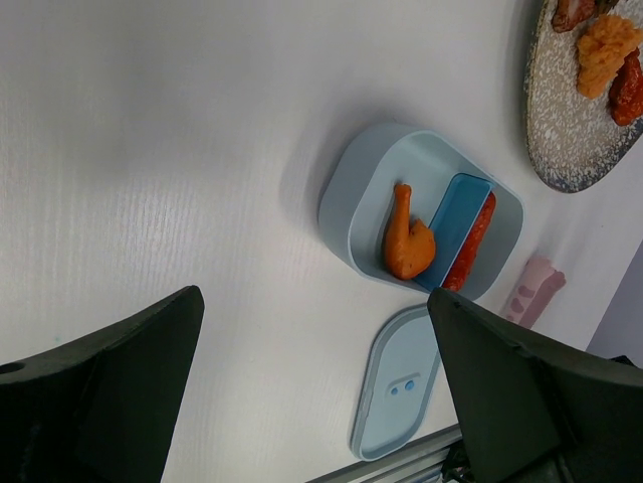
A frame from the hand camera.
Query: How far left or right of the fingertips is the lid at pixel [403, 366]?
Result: 0.082 m to the right
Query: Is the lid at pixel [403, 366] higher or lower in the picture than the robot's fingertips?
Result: lower
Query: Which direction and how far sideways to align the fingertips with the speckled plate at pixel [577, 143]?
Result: 0.260 m to the right
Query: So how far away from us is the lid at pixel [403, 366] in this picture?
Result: 0.391 m
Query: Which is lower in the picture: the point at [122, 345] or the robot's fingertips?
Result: the point at [122, 345]
